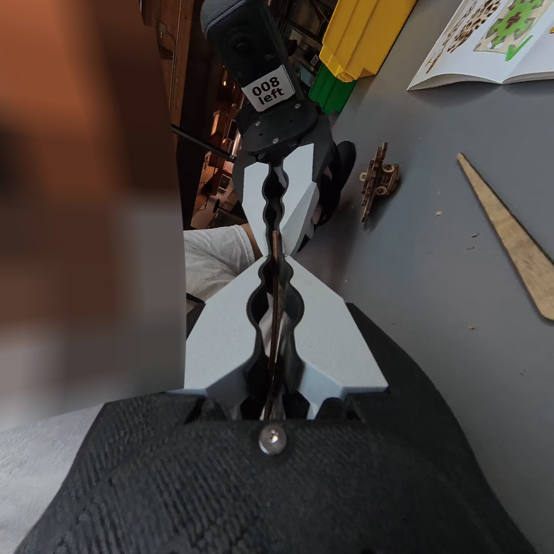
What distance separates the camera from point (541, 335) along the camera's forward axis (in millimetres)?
69

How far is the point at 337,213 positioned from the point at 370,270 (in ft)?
0.483

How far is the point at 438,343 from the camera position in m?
0.099

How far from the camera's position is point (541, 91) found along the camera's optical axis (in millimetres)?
100

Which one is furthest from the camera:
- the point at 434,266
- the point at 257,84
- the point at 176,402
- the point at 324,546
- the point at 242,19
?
the point at 257,84

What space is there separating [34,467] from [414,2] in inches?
27.45

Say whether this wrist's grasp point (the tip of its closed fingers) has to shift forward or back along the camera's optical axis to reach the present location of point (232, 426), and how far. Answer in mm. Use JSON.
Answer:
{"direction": "back", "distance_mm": 101}

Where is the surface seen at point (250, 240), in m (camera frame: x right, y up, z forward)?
(-0.052, 0.070, 0.449)

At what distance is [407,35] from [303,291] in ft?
1.425

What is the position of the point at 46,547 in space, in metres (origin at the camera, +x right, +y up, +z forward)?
(-0.039, -0.046, 0.040)

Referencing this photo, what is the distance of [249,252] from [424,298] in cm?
35.8

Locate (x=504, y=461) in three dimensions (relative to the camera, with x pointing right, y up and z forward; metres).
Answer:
(0.065, -0.052, 0.066)

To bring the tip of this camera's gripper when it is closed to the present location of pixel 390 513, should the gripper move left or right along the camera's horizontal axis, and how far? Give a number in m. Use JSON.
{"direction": "right", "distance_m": 0.021}

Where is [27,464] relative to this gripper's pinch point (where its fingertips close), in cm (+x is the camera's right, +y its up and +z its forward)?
(-20.7, -17.0, 4.1)

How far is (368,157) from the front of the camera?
0.273 m

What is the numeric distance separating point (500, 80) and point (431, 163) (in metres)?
0.045

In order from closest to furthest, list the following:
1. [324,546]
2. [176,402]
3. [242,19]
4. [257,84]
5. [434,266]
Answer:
[324,546]
[176,402]
[434,266]
[242,19]
[257,84]

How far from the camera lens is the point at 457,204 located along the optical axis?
0.119 metres

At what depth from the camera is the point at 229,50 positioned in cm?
16.7

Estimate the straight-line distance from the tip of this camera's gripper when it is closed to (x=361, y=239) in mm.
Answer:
95

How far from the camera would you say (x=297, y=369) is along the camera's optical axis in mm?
71

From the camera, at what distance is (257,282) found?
10.7 cm

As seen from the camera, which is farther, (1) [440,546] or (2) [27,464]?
(2) [27,464]

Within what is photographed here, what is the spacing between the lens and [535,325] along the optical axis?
71 millimetres

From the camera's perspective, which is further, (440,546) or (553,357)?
(553,357)

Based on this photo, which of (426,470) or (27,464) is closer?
(426,470)

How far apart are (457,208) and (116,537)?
16.2 centimetres
